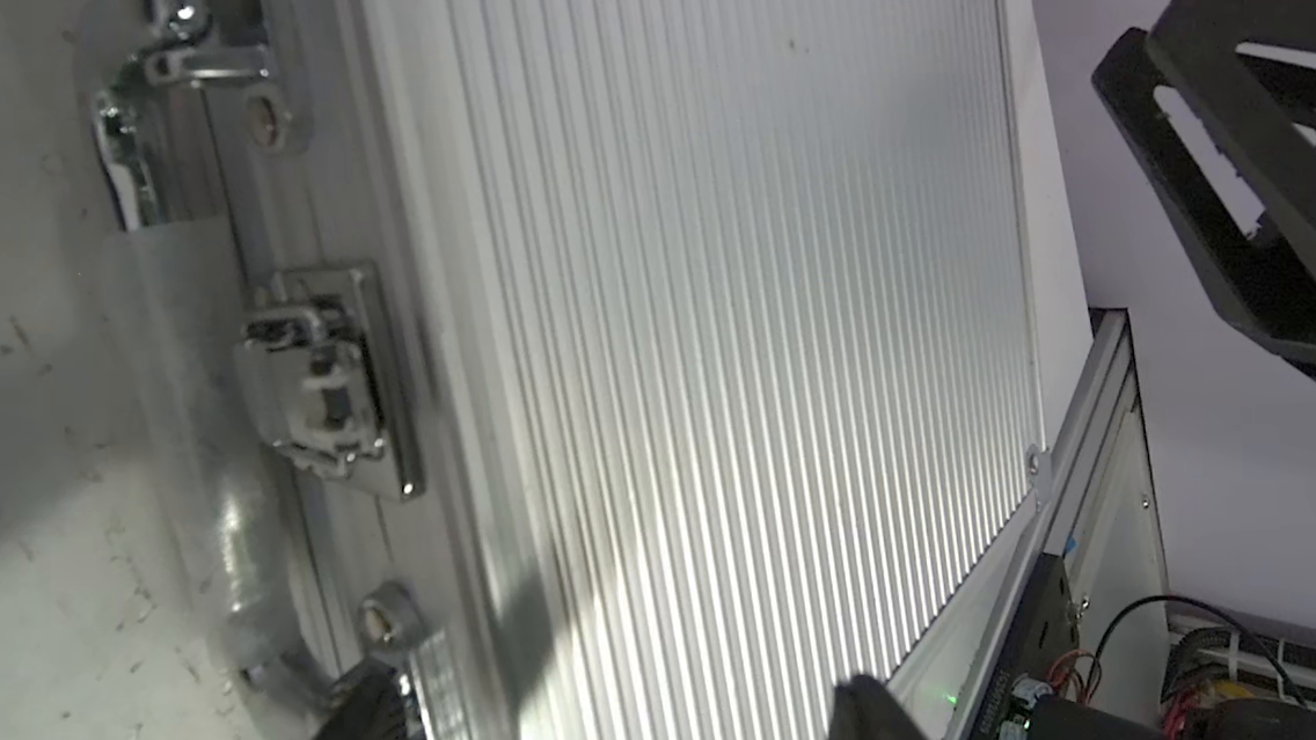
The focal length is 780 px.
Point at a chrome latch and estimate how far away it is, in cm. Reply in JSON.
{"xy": [313, 356], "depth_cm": 9.3}
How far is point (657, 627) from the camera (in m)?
0.120
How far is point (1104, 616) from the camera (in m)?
0.512
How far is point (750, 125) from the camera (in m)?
0.131
